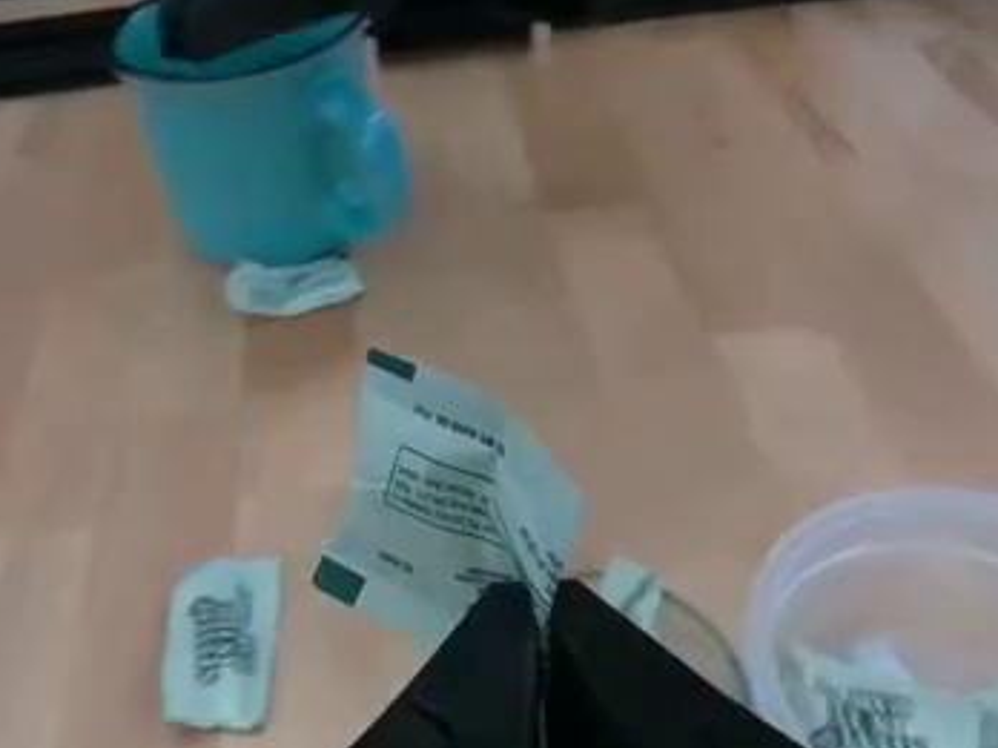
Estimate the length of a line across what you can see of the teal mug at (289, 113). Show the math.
Real size ~ 9.5 cm
Opposite edges: (155, 156), (368, 88)
Apparent size = sqrt((368 - 155)**2 + (156 - 88)**2) = 224 px
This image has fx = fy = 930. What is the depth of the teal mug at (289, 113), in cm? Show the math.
Depth = focal length * real size / apparent size = 930 * 9.5 / 224 = 39.4 cm
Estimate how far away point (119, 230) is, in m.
0.458
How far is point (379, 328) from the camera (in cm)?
39.1
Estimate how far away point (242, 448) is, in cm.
34.9
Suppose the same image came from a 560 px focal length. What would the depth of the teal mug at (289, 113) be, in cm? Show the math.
Depth = focal length * real size / apparent size = 560 * 9.5 / 224 = 23.8 cm
